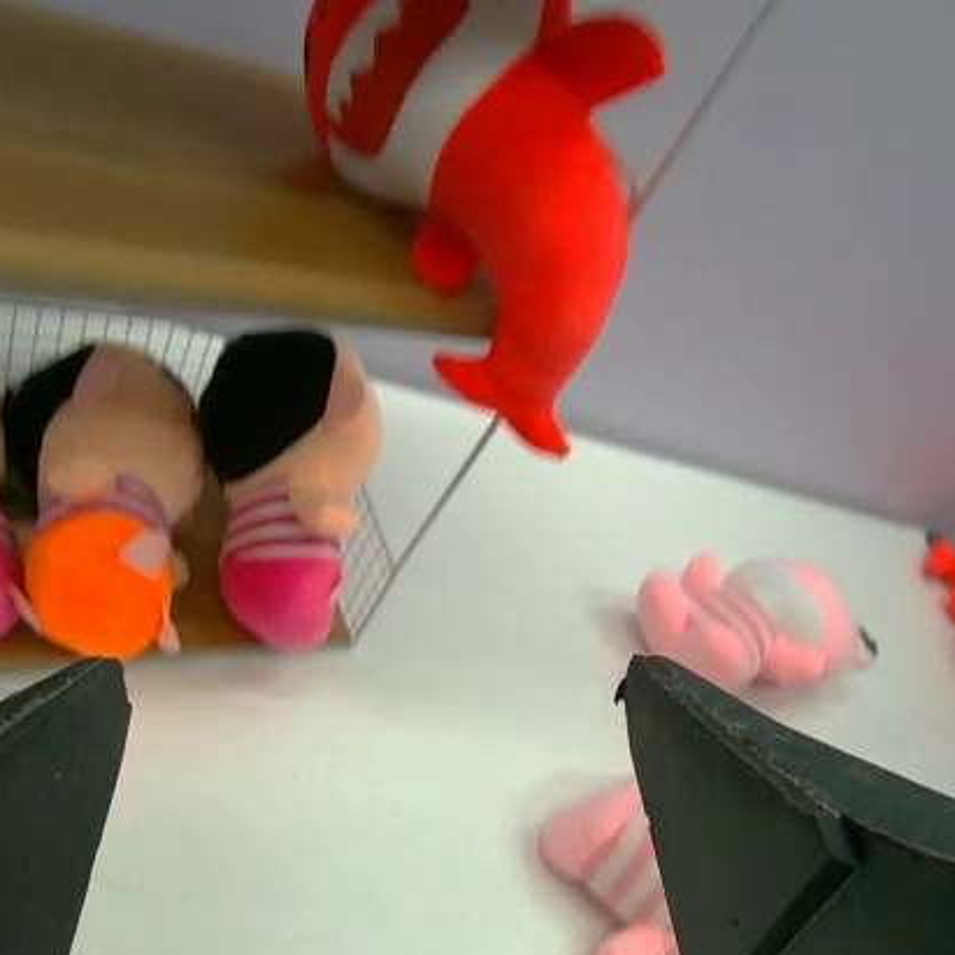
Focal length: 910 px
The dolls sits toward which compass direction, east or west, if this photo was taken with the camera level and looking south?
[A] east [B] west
A
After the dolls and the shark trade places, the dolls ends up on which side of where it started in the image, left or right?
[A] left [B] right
B
